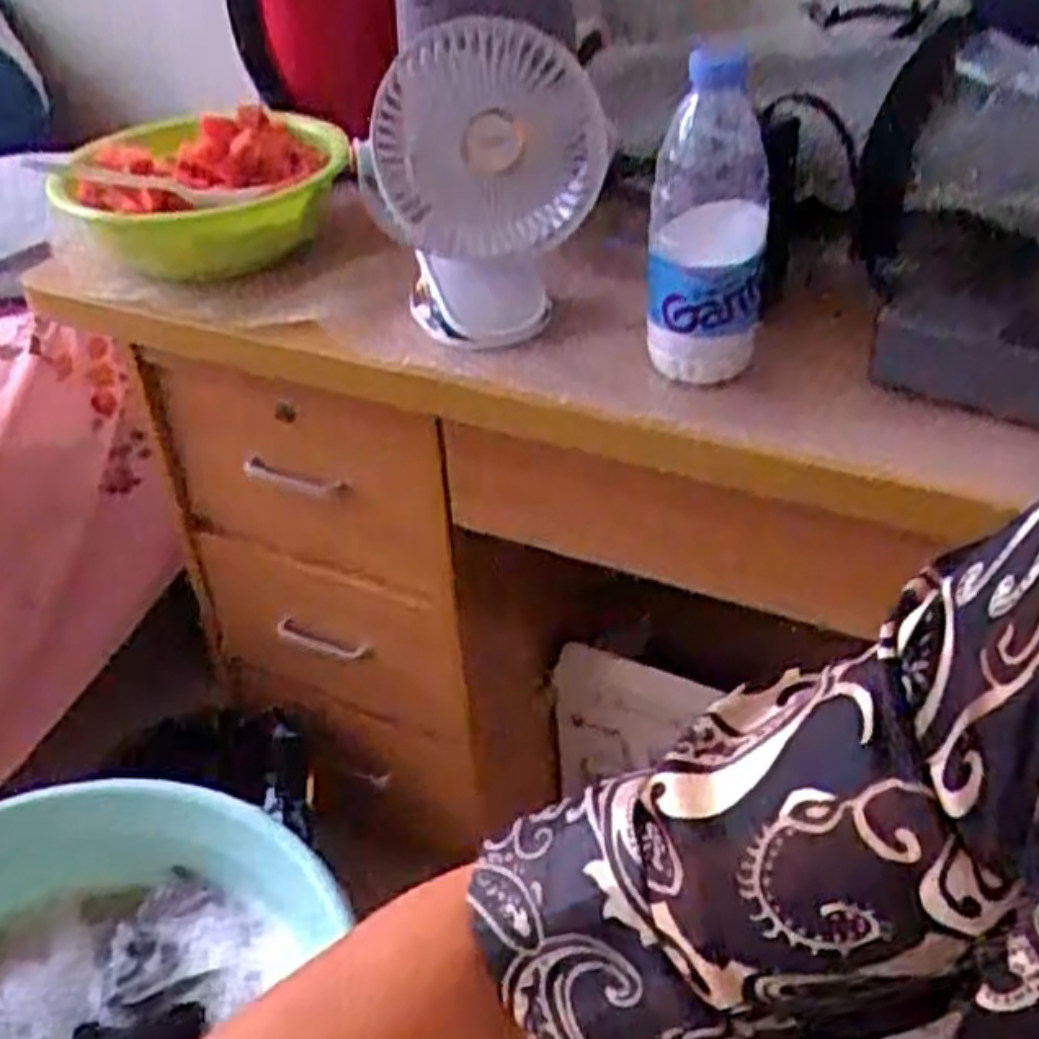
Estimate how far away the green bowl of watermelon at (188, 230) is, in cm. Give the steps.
Edges: (47, 179), (341, 173)
Physical span ≈ 25.7 cm
Span in pixels = √((341 − 47)² + (179 − 173)²) = 294 px
Focal length ≈ 1110 px
Distance = focal length × physical span / span in pixels = 1110 × 25.7 / 294 = 97.0 cm
